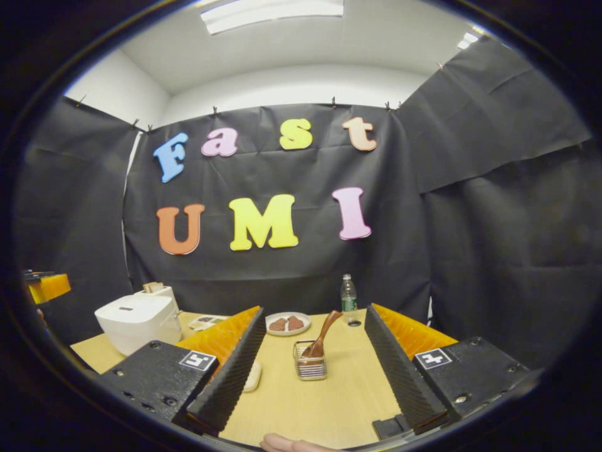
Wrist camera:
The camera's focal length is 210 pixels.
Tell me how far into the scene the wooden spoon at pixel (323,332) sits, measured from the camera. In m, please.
It's about 0.451 m away.
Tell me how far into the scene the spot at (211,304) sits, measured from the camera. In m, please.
It's about 0.949 m away.
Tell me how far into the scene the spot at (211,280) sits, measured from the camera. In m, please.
It's about 0.973 m away.
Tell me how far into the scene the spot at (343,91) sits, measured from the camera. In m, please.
It's about 1.192 m away.
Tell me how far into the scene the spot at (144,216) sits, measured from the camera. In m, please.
It's about 0.971 m away.
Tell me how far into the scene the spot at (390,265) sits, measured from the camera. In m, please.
It's about 1.017 m away.
